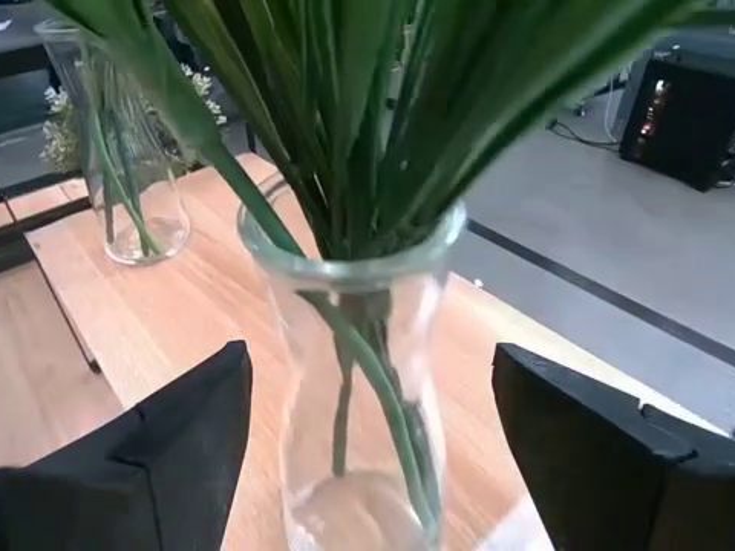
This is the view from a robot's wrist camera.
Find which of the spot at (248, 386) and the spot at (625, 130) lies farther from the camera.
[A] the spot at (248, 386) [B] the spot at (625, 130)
B

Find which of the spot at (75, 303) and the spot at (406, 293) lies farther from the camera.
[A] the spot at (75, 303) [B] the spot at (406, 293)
A

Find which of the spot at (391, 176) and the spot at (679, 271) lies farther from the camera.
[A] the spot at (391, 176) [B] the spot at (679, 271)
B

